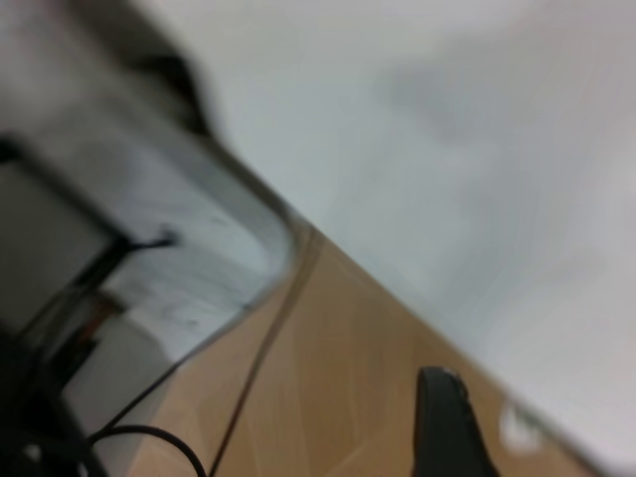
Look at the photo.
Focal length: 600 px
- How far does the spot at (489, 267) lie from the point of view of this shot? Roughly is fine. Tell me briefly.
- I'd say 15 in.
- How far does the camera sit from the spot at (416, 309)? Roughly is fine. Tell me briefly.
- That's 16 in.
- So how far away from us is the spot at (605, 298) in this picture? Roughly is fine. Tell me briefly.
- Around 15 in.
